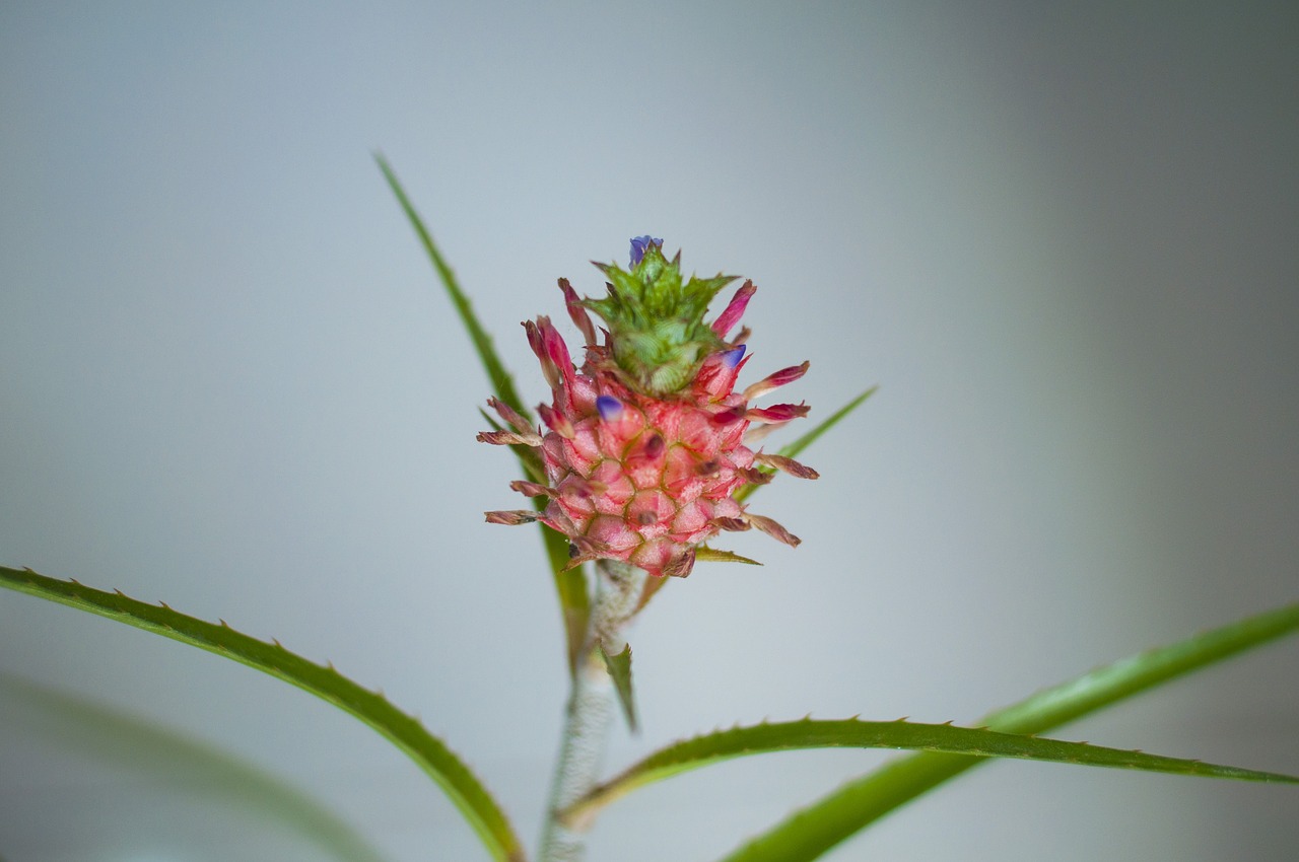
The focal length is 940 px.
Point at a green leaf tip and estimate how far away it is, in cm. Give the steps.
Pixel: (510, 398)
Opposite edges: (382, 156), (576, 662)
Size in the image = √((576 − 382)² + (662 − 156)²) = 542 px
Real size ≈ 9.0 cm
Distance = focal length × real size ÷ size in the image = 940 × 9.0 ÷ 542 = 15.6 cm
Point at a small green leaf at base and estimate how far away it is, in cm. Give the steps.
Pixel: (622, 681)
Opposite edges: (602, 644), (634, 732)
Size in the image = √((634 − 602)² + (732 − 644)²) = 94 px
Real size ≈ 1.3 cm
Distance = focal length × real size ÷ size in the image = 940 × 1.3 ÷ 94 = 13.0 cm
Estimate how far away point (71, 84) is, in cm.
21.4
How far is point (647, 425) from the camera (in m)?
0.125
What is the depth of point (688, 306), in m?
0.127
